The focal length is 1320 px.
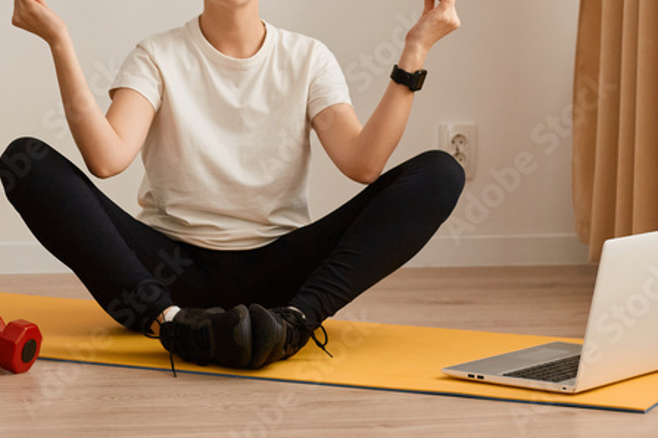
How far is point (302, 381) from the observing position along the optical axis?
6.93 feet

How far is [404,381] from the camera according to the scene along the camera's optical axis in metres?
2.12

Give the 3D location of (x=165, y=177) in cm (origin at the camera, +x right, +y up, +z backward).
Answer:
(-29, 7, -236)

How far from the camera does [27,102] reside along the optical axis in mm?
3011

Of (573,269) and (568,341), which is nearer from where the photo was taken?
(568,341)

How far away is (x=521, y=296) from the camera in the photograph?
117 inches

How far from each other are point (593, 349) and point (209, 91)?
790 millimetres

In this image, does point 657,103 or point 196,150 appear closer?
point 196,150

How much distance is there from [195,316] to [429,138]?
50.7 inches

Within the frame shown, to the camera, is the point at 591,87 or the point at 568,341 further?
the point at 591,87

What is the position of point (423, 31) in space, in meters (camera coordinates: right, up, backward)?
(0.16, 0.31, -2.21)

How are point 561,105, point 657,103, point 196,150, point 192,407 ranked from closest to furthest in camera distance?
point 192,407, point 196,150, point 657,103, point 561,105

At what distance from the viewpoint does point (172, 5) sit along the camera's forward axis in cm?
307

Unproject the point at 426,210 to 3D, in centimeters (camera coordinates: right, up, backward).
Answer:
(16, 1, -227)

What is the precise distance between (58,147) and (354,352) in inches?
41.5

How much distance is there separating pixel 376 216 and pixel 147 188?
457mm

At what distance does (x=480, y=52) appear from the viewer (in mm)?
3300

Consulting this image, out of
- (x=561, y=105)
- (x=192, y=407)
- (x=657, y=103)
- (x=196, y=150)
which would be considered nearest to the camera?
(x=192, y=407)

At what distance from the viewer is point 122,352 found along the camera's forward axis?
2256 millimetres

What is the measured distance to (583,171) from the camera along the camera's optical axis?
10.5 ft

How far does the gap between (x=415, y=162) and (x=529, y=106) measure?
112cm

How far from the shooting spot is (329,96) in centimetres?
237

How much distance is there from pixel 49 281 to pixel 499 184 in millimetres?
1156
